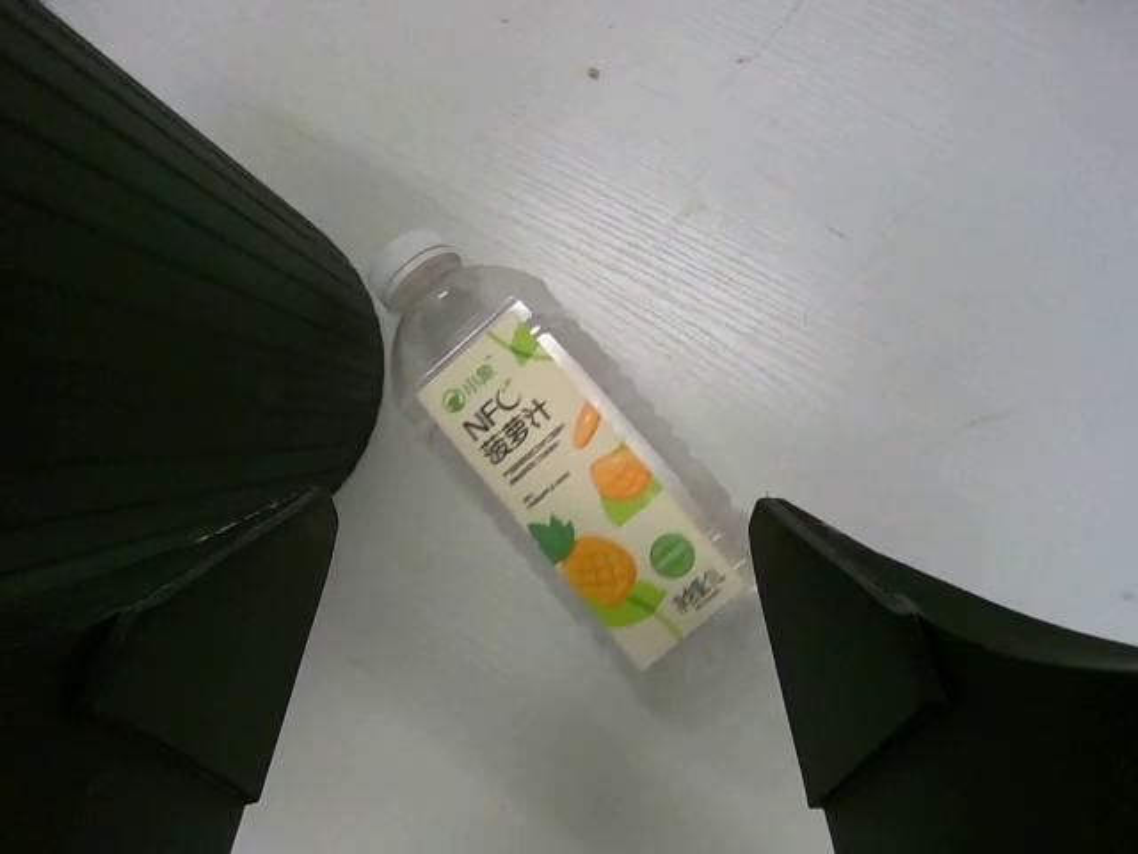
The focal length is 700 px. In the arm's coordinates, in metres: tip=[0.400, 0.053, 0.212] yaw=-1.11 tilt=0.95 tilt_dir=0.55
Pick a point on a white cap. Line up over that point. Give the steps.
White cap: pixel (416, 248)
Where the gripper would land: (594, 500)
Gap right in the picture ~ -0.079 m
Gap up in the picture ~ 0.108 m
Picture right, in the arm's axes = (cos(yaw), sin(yaw)) = (cos(-1.11), sin(-1.11)) = (0.445, -0.896)
Picture up, in the arm's axes = (-sin(yaw), cos(yaw)) = (0.896, 0.445)
Move = gap right * picture right + gap up * picture up = -0.079 * (0.445, -0.896) + 0.108 * (0.896, 0.445) = (0.062, 0.119) m
Goal = tip + move = (0.400, 0.053) + (0.062, 0.119) = (0.462, 0.172) m
Length of the move = sqrt(0.062**2 + 0.119**2) = 0.134 m
Lined up before moving (within 0.02 m)? 0.134 >= 0.02, so no
